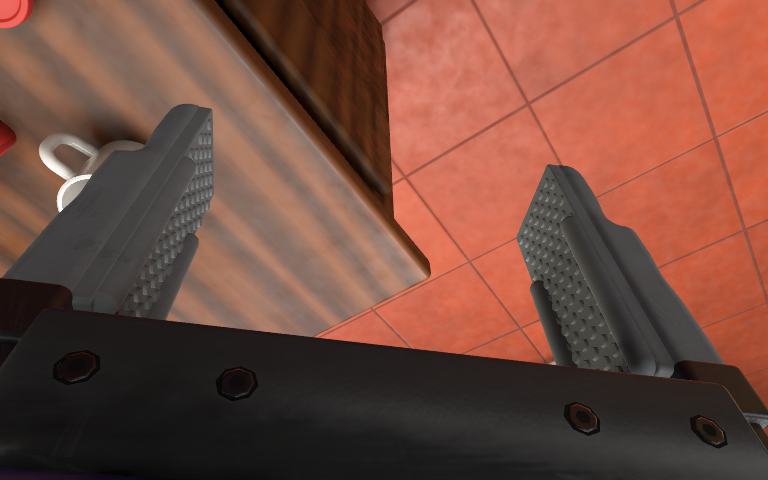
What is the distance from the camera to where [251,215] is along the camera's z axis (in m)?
0.57

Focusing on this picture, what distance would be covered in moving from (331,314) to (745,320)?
2.04 metres

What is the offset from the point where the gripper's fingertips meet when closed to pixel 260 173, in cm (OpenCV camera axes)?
(-12.7, -5.1, 38.3)

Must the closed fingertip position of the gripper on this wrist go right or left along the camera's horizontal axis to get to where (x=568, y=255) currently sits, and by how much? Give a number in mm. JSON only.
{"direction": "right", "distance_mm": 48}

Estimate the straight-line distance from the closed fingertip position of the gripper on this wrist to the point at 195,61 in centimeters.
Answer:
38.3

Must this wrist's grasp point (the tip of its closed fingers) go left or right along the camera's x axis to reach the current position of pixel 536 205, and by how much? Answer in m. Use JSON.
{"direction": "right", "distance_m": 0.047}

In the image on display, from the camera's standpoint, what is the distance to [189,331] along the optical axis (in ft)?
0.21

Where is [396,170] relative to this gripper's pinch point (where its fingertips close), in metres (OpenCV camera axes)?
(0.041, -0.198, 1.447)

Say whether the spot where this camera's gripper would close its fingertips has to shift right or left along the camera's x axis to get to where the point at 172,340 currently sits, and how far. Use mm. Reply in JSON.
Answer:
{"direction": "left", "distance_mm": 24}

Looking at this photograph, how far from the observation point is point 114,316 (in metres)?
0.07

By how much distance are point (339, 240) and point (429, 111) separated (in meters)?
0.98

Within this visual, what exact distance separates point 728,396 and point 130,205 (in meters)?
0.10

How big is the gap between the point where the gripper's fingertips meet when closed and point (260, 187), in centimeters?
41.6

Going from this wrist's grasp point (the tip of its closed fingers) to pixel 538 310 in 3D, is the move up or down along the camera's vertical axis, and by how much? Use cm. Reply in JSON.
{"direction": "down", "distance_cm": 3.7}

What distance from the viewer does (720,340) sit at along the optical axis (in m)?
2.10

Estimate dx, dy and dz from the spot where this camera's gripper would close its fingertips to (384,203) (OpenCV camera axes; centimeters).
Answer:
(0.2, -3.2, 54.9)

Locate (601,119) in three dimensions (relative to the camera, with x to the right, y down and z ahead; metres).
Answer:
(0.638, -0.354, 1.506)

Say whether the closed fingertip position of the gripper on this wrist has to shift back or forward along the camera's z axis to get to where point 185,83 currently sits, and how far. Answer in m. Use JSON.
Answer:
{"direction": "forward", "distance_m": 0.325}

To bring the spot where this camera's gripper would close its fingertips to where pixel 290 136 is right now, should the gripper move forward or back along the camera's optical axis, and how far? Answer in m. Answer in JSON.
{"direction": "forward", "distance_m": 0.358}

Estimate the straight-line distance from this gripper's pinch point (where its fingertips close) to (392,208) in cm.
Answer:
57.0
